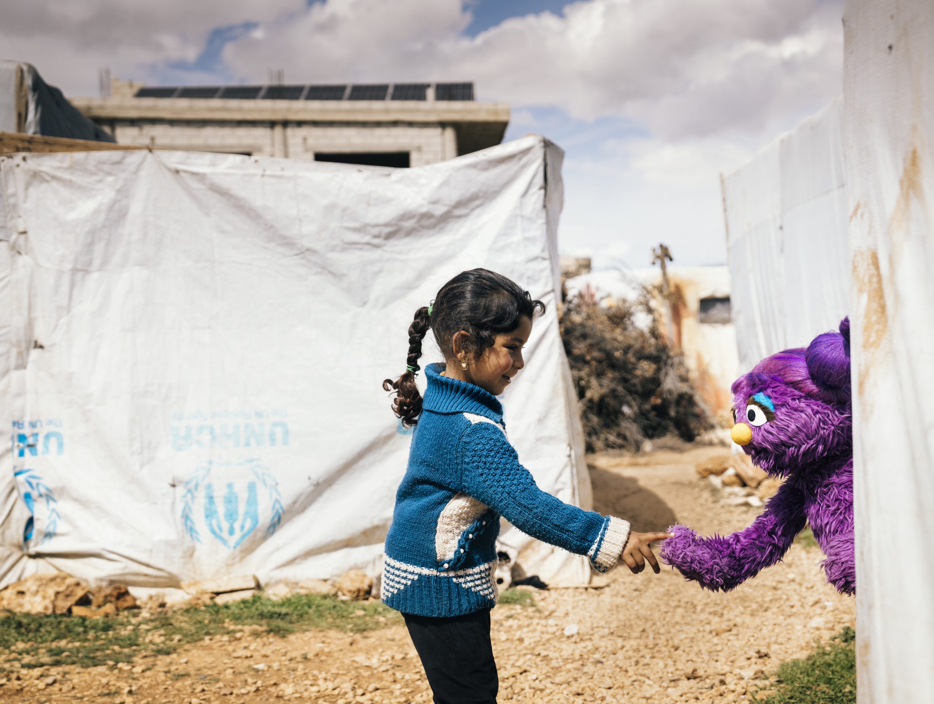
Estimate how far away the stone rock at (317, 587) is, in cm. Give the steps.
Edge pixels: (297, 587), (337, 589)
Physical size ≈ 23.8 cm
Size in pixels = √((337 − 297)² + (589 − 587)²) = 40 px
Focal length ≈ 660 px
Depth = focal length × physical size / size in pixels = 660 × 23.8 / 40 = 392.7 cm
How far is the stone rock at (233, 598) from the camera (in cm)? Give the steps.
Edge pixels: (213, 600), (257, 593)
Physical size ≈ 26.1 cm
Size in pixels = √((257 − 213)² + (600 − 593)²) = 45 px
Depth = focal length × physical size / size in pixels = 660 × 26.1 / 45 = 382.8 cm
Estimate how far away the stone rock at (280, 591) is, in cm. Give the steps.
Edge pixels: (264, 596), (292, 587)
Physical size ≈ 17.0 cm
Size in pixels = √((292 − 264)² + (596 − 587)²) = 29 px
Depth = focal length × physical size / size in pixels = 660 × 17.0 / 29 = 386.9 cm
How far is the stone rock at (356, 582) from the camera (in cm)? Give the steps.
Edge pixels: (334, 584), (372, 584)
Physical size ≈ 22.5 cm
Size in pixels = 372 − 334 = 38 px
Depth = focal length × physical size / size in pixels = 660 × 22.5 / 38 = 390.8 cm
